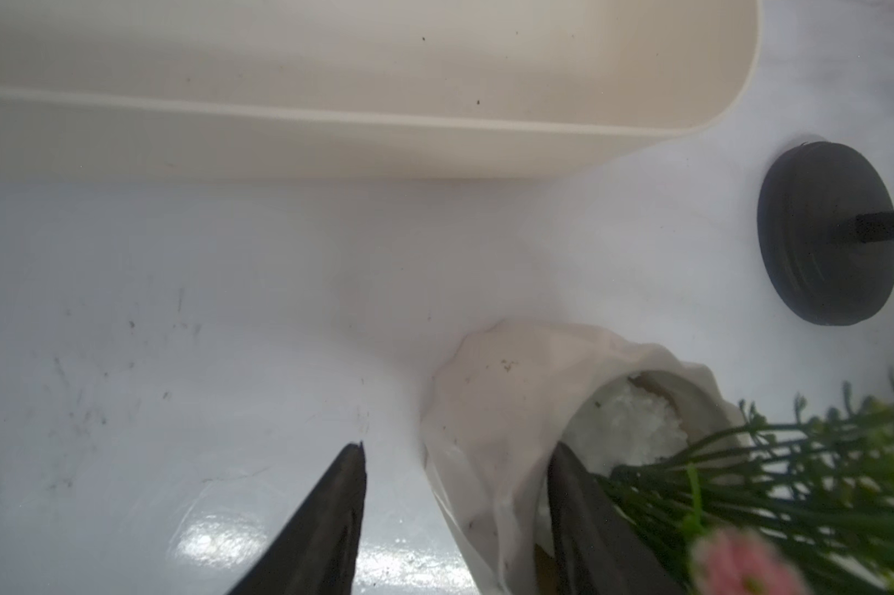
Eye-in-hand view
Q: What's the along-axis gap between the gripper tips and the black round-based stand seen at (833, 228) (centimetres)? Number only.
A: 14.6
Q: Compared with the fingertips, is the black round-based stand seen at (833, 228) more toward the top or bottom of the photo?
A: top
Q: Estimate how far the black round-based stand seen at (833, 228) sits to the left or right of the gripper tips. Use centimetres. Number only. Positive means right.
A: 23.0
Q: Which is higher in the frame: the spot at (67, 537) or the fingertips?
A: the fingertips
